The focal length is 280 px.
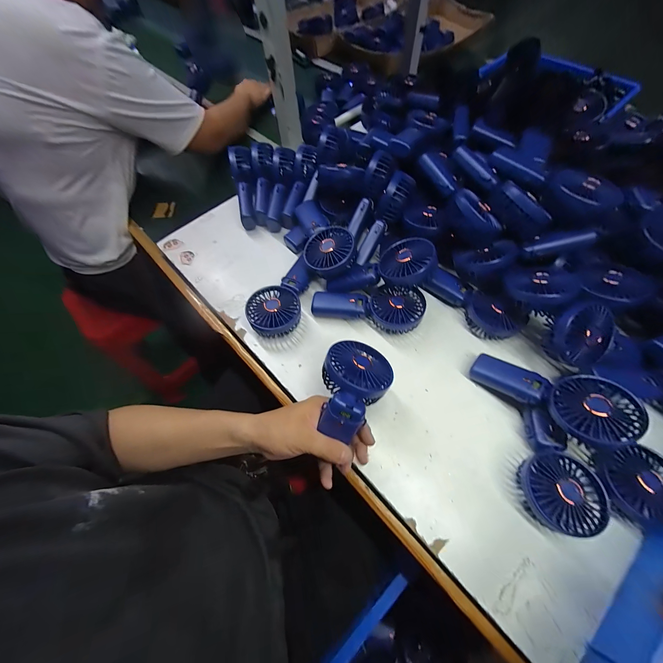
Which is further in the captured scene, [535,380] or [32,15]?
[32,15]

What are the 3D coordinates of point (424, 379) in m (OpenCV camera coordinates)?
(0.145, 0.074, 0.440)

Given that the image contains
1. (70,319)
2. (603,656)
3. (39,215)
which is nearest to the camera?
(603,656)

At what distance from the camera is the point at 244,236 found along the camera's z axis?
59.2 cm

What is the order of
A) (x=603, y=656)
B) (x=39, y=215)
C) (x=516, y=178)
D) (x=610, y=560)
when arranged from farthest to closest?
(x=39, y=215), (x=516, y=178), (x=610, y=560), (x=603, y=656)

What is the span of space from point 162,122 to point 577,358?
34.39 inches

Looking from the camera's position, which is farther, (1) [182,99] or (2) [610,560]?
(1) [182,99]

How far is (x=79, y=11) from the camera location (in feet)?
1.549

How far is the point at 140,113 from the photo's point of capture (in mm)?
569

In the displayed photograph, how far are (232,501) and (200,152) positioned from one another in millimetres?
796

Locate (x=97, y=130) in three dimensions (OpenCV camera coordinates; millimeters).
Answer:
(-457, -393, 553)

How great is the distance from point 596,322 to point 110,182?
92.9 cm

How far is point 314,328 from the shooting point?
490 mm

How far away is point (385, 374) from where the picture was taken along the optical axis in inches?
13.81

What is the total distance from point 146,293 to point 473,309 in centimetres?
95.3

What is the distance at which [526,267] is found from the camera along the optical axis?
0.454 metres

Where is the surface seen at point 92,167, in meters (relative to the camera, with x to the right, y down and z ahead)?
(-0.500, -0.342, 0.590)

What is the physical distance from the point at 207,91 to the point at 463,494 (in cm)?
129.6

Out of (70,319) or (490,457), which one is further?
(70,319)

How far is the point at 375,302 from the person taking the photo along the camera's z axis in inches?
18.28

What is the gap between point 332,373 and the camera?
1.119 ft

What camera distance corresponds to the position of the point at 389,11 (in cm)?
124.6

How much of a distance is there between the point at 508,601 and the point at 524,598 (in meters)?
0.019
